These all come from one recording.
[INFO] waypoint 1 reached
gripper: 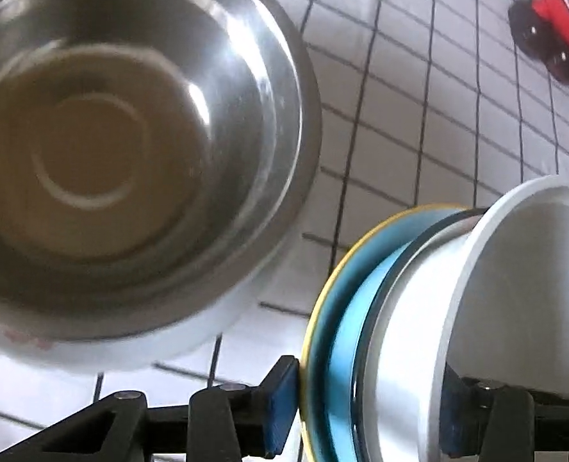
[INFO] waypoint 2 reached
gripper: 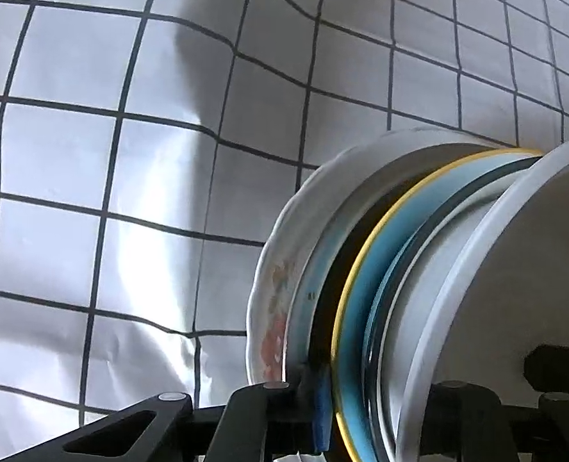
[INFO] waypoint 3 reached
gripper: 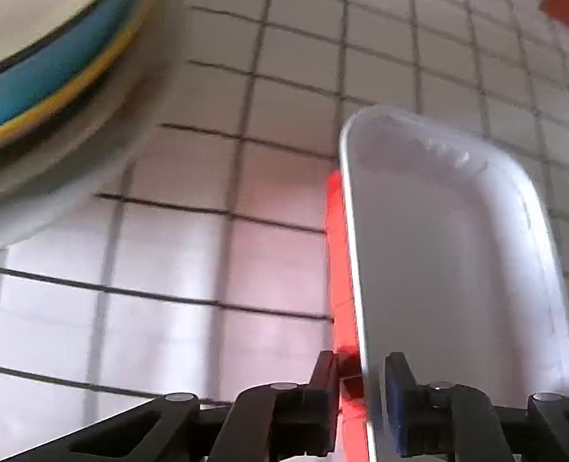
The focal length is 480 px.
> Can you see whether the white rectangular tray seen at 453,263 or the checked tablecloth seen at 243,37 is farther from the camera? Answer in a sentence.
Between the white rectangular tray seen at 453,263 and the checked tablecloth seen at 243,37, the one lying at greater depth is the checked tablecloth.
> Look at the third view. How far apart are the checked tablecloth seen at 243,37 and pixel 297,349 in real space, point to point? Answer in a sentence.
A string stretched from the checked tablecloth seen at 243,37 to pixel 297,349 would measure 15.3 cm.
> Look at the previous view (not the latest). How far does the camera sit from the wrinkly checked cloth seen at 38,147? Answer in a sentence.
The wrinkly checked cloth seen at 38,147 has a depth from the camera of 15.7 cm.
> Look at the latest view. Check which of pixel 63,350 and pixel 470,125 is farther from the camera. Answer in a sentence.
Between pixel 470,125 and pixel 63,350, the one that lies farther from the camera is pixel 470,125.
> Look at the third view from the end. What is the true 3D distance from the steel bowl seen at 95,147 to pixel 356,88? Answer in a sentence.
Taking depth into account, the steel bowl seen at 95,147 and pixel 356,88 are 15.2 cm apart.
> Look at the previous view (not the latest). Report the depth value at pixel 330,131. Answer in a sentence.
Pixel 330,131 lies at roughly 22.0 cm from the camera.
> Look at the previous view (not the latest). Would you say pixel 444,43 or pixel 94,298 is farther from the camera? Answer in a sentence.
Depth comparison of pixel 444,43 and pixel 94,298: the farther is pixel 444,43.
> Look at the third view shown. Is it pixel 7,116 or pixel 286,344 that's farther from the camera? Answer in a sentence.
Measured from the camera, the farther of pixel 7,116 and pixel 286,344 is pixel 286,344.
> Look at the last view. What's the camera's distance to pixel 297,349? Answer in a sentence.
The picture puts pixel 297,349 at a depth of 18.0 cm.
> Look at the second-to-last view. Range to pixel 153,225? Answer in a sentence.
The z-distance from the camera to pixel 153,225 is 17.4 cm.
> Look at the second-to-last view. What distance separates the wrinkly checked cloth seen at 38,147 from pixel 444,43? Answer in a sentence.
Taking depth into account, the wrinkly checked cloth seen at 38,147 and pixel 444,43 are 22.1 cm apart.
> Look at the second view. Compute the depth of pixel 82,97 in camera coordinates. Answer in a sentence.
Measured from the camera, pixel 82,97 is 15.6 cm away.
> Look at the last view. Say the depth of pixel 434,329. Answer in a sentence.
The distance between the lens and pixel 434,329 is 16.9 cm.
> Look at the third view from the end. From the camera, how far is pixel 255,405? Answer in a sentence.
Pixel 255,405 is at a depth of 9.8 cm.
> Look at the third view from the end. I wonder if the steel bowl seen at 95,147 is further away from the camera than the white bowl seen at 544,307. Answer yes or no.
Yes
